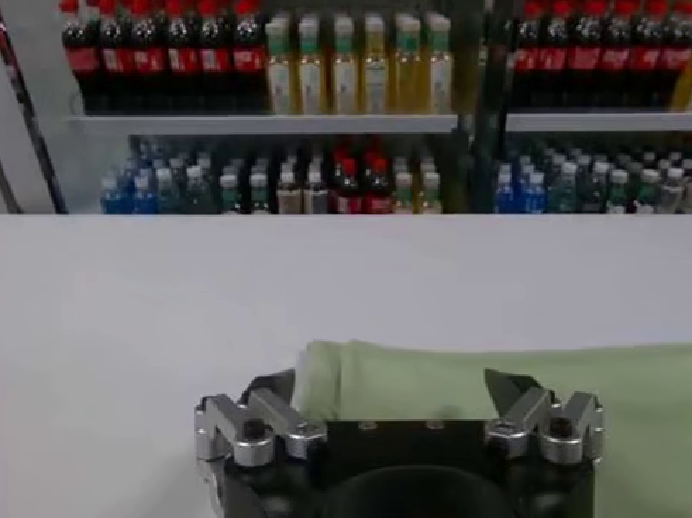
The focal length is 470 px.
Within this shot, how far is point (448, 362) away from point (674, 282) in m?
0.20

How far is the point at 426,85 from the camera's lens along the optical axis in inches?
41.09

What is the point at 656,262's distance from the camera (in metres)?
0.35

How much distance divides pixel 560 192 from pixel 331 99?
61.4 centimetres

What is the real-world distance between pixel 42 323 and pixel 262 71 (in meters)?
0.86

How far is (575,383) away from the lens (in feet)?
0.82

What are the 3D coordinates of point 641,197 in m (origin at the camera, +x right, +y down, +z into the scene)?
(0.762, -0.158, 1.149)

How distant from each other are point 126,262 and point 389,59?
0.86 m

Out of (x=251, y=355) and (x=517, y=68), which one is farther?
(x=517, y=68)

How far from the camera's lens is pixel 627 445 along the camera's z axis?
0.21 m

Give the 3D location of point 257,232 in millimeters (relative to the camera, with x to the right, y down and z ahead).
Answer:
(-76, -22, 403)

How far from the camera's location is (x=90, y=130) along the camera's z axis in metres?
1.07

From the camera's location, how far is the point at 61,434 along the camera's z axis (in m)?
0.23

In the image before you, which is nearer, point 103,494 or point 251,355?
point 103,494

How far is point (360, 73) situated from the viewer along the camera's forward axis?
103.9 cm

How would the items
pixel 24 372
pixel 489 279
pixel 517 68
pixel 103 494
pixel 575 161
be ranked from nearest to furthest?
pixel 103 494 → pixel 24 372 → pixel 489 279 → pixel 517 68 → pixel 575 161

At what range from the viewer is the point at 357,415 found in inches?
9.18

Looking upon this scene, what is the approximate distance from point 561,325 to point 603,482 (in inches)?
4.30

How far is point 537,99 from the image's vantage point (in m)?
1.06

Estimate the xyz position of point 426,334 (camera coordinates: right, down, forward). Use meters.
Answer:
(0.051, 0.047, 0.288)

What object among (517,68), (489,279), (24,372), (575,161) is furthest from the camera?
(575,161)

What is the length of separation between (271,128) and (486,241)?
78.0 centimetres

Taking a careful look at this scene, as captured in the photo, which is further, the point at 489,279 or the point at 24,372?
the point at 489,279
